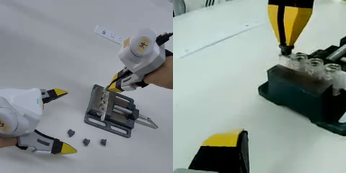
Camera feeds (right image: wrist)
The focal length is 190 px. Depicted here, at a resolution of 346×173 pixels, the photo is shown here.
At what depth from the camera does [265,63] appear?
13.30 inches

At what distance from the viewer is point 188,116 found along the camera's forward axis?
0.827ft

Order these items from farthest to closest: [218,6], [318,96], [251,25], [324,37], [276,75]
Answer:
1. [218,6]
2. [251,25]
3. [324,37]
4. [276,75]
5. [318,96]

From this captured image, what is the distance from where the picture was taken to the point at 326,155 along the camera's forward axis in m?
0.162

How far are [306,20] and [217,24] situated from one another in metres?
0.502

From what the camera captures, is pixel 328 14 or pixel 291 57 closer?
pixel 291 57

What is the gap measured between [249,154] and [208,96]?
0.416ft

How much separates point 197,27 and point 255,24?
0.755ft

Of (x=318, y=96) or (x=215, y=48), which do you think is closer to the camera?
(x=318, y=96)

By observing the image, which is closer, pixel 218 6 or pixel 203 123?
pixel 203 123

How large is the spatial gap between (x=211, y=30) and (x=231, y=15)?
0.178 meters

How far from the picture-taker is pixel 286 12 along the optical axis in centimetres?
19.5

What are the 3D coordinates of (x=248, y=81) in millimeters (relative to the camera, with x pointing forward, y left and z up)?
(299, 18, 7)

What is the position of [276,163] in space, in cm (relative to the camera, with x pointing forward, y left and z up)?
(17.0, -1.0, -7.1)

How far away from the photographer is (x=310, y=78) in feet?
0.636

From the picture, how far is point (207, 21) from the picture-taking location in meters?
0.703

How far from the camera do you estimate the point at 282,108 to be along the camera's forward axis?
0.759 feet

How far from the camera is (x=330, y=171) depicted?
148mm

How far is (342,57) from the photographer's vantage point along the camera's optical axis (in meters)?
0.249

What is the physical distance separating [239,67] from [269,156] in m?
0.197

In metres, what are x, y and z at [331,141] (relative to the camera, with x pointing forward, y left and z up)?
(0.174, -0.066, -0.055)

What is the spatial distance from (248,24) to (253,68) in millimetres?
287

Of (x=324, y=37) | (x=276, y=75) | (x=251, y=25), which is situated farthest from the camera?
(x=251, y=25)
